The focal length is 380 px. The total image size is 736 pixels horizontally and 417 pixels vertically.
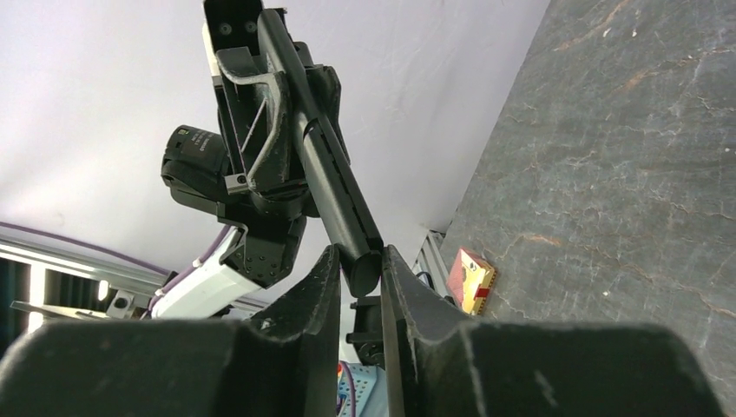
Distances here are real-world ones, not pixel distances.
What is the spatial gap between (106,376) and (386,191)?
726mm

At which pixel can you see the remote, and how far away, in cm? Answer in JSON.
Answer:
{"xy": [334, 195], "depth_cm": 14.4}

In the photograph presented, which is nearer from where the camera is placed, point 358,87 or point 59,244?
point 358,87

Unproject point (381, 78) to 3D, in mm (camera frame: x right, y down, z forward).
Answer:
(27, -235, 671)

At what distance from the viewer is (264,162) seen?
202 millimetres

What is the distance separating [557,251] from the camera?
38.2cm

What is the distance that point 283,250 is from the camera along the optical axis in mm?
346

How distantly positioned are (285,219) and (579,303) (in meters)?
0.274

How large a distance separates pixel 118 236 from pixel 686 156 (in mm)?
908

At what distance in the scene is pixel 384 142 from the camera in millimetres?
715

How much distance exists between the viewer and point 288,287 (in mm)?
817

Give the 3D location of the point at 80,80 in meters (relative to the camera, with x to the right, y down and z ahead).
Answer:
(-0.504, -0.228, 0.655)

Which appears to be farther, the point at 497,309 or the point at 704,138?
the point at 497,309

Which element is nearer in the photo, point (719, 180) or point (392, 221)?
point (719, 180)

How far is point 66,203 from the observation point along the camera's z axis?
2.435ft

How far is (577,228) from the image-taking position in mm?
363

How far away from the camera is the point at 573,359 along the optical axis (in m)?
0.032

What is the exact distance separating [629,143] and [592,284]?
129 millimetres
